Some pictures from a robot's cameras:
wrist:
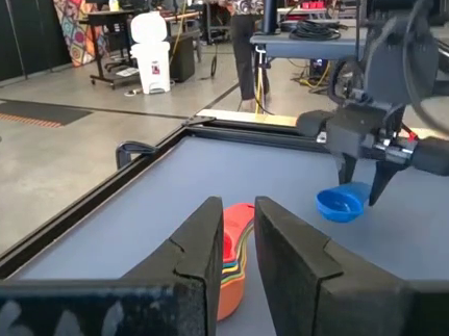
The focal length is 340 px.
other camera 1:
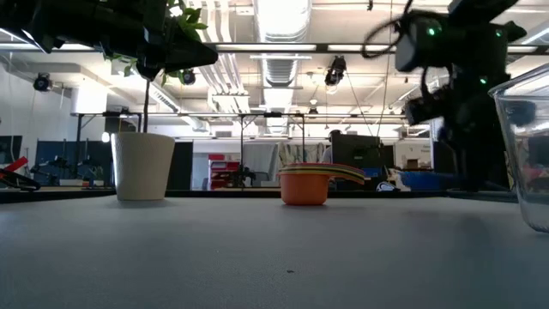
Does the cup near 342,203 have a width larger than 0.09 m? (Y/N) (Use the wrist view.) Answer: N
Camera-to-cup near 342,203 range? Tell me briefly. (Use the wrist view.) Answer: Around 0.45 m.
